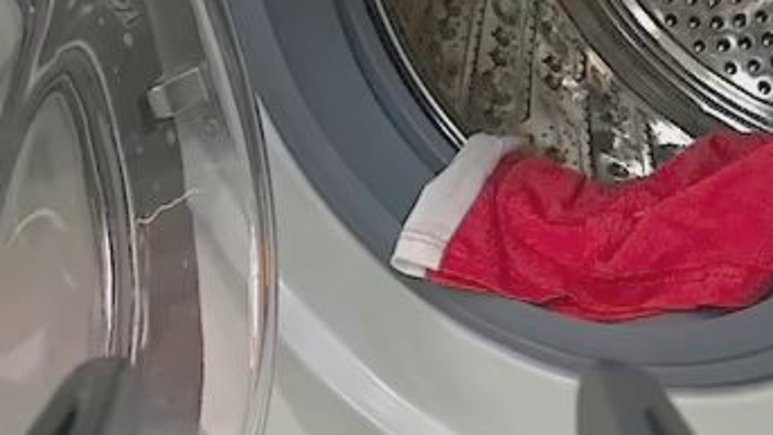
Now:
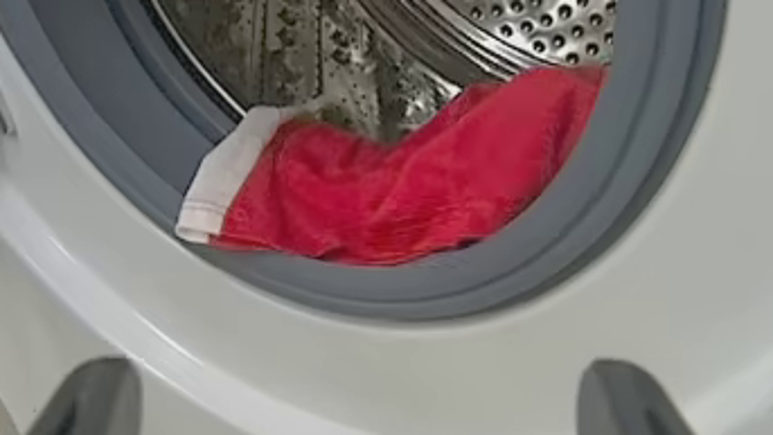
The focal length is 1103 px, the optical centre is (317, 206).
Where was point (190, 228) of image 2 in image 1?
[407, 260]
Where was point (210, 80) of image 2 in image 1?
[431, 101]
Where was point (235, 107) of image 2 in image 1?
[454, 132]
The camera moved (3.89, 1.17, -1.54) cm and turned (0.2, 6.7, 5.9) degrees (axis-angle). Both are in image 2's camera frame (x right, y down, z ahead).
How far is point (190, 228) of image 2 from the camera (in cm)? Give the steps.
In image 1: (407, 260)
Lens distortion: small
Without the rotation = (407, 260) rotated by (-0.2, -6.7, -5.9) degrees = (283, 261)
Disparity in x = 283 − 190 = 93 px
Pixels from centre = 283 − 317 = -34 px
Depth = (focal length × move right − pixels from centre × move ahead) ÷ disparity = (1103 × 3.89 − (-34) × (-1.54)) ÷ 93 = (4290.67 − 52.36) ÷ 93 = 4238.31 ÷ 93 = 45.6 cm
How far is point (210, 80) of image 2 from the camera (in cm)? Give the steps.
In image 1: (431, 101)
Lens distortion: small
Without the rotation = (431, 101) rotated by (-0.2, -6.7, -5.9) degrees = (291, 101)
Disparity in x = 291 − 210 = 81 px
Pixels from centre = 291 − 317 = -26 px
Depth = (focal length × move right − pixels from centre × move ahead) ÷ disparity = (1103 × 3.89 − (-26) × (-1.54)) ÷ 81 = (4290.67 − 40.04) ÷ 81 = 4250.63 ÷ 81 = 52.5 cm
